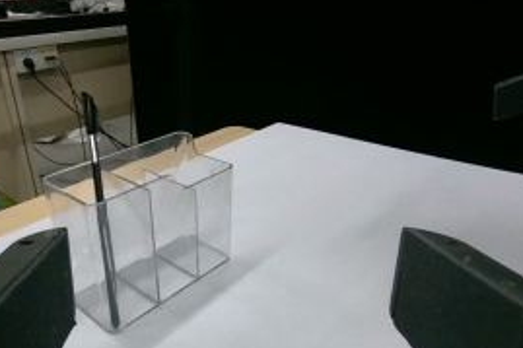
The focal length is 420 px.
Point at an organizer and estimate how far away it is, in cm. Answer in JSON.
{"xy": [150, 236], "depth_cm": 27.9}
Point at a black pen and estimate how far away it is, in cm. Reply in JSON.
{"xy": [113, 292], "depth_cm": 27.5}
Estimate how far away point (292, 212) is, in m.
0.436
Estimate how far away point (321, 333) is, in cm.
28.6
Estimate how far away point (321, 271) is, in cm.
34.7
